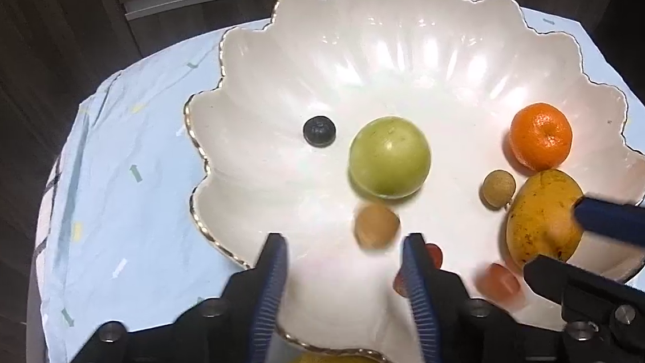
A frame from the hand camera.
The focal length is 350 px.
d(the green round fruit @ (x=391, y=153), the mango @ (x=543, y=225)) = 9.4 centimeters.
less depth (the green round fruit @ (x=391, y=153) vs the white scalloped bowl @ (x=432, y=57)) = The green round fruit.
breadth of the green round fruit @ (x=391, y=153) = 4.6 centimeters.
